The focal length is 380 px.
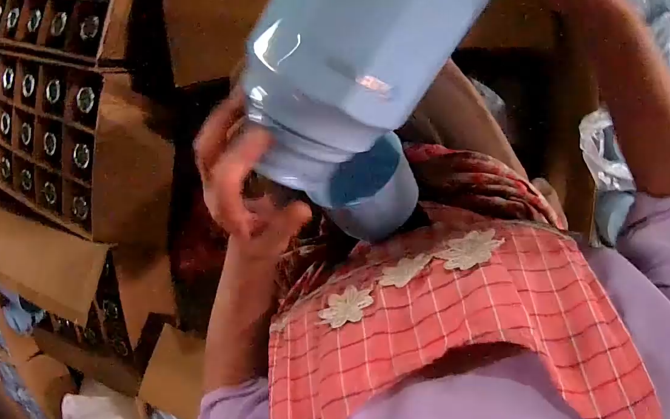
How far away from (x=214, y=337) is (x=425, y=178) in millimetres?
264

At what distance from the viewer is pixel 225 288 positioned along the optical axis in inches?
13.24

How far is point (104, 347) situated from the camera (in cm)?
80.3

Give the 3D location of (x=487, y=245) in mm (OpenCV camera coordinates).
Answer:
(100, 25, 234)

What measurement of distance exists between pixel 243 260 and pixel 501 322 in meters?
0.215

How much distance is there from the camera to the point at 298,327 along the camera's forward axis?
0.273 meters

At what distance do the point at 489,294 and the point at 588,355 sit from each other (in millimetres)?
70

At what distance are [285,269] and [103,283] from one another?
0.595 meters

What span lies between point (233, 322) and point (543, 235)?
277mm

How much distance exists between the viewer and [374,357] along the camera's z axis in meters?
0.214

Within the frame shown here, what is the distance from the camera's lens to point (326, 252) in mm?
407

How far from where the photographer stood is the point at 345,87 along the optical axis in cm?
21.1

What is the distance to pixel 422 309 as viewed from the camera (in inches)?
9.04

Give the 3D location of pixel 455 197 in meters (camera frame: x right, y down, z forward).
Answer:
(0.120, -0.011, 0.362)

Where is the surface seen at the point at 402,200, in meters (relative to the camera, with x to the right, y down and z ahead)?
(0.063, -0.008, 0.345)

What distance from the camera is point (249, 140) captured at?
246mm

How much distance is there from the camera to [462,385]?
0.192m
